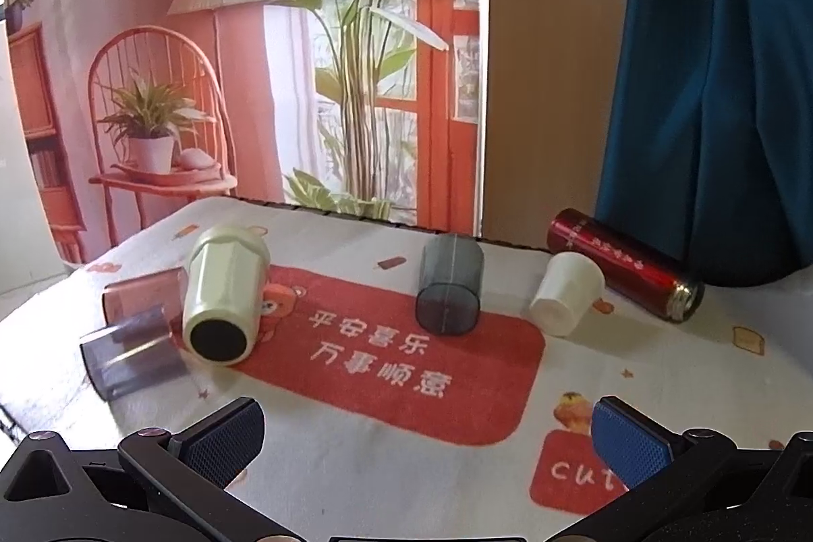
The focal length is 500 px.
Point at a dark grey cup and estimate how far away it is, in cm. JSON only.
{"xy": [450, 287], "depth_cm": 47.1}
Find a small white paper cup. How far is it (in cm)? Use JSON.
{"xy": [567, 293], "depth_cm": 46.8}
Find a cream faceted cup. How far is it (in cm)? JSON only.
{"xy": [224, 293], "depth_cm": 42.9}
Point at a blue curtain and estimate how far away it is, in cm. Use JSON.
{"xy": [789, 81], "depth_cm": 34.3}
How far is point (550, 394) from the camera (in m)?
0.421
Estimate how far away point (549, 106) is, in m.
0.692
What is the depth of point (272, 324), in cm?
50.5
